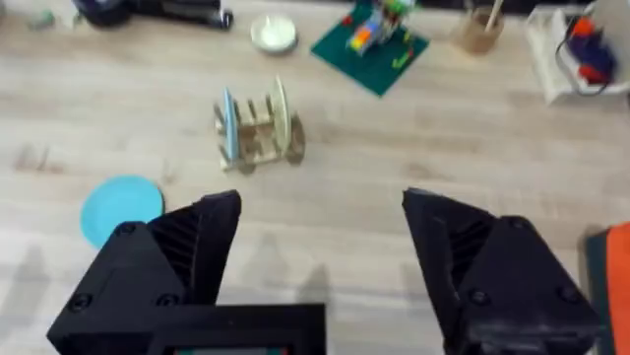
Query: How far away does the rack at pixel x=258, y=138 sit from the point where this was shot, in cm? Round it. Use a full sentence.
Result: The rack at pixel x=258, y=138 has a depth from the camera of 58 cm.
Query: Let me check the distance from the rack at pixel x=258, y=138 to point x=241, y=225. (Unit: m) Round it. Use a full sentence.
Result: In the real scene, the rack at pixel x=258, y=138 and point x=241, y=225 are separated by 0.14 m, point to point.
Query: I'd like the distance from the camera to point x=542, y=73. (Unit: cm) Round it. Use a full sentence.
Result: Point x=542, y=73 sits 63 cm from the camera.
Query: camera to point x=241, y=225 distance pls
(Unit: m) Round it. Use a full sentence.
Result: Point x=241, y=225 is at a depth of 0.52 m.
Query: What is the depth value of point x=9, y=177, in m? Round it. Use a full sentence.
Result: Seen from the camera, point x=9, y=177 lies at a depth of 0.54 m.
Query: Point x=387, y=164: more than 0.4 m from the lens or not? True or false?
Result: True.
